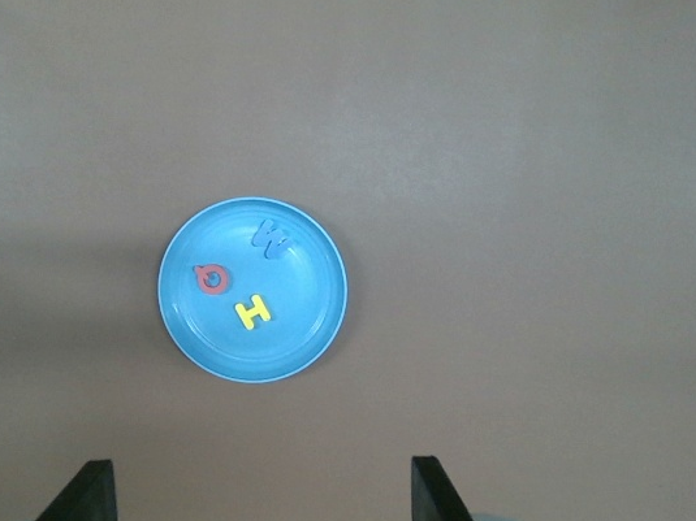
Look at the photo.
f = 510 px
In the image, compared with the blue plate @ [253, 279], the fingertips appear lower.
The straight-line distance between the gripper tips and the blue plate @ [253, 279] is 38.7 cm.
